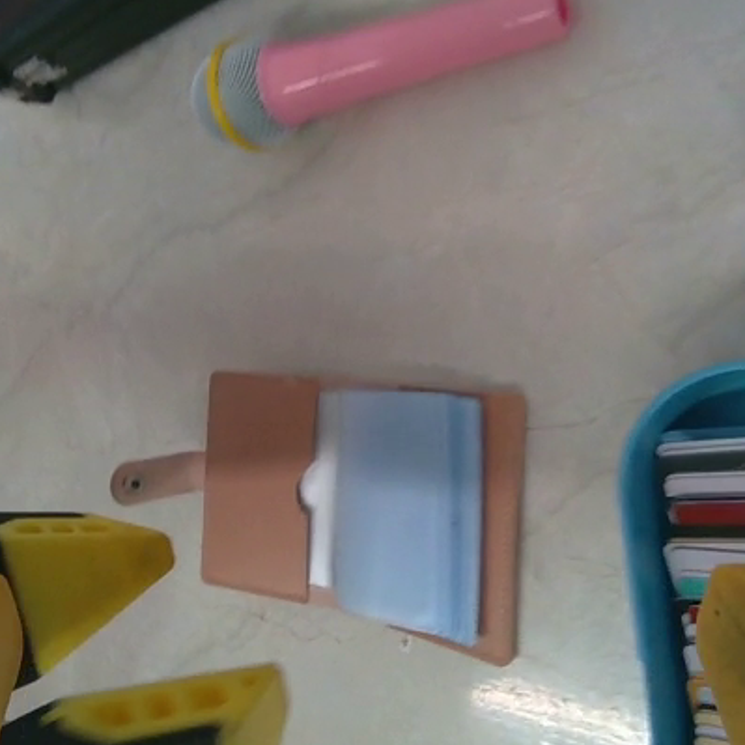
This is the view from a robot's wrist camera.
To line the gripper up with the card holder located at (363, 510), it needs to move 0.006 meters right.
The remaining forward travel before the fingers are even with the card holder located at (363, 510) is 0.188 meters.
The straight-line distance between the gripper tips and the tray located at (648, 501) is 0.157 meters.
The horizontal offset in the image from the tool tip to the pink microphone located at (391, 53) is 0.016 meters right.
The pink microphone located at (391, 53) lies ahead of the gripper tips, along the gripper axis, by 0.245 meters.
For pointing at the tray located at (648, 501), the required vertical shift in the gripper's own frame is down.
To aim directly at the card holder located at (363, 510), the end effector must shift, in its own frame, down.
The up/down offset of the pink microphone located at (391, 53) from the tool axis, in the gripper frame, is 0.044 meters up.
